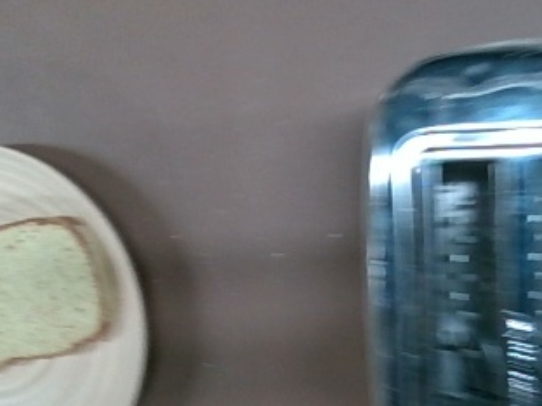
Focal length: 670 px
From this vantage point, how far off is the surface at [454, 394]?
The surface at [454, 394] has a depth from the camera of 370 millimeters.
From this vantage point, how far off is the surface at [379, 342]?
The surface at [379, 342] has a depth from the camera of 351 millimeters.
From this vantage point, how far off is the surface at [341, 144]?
The surface at [341, 144] has a depth from the camera of 525 millimeters.
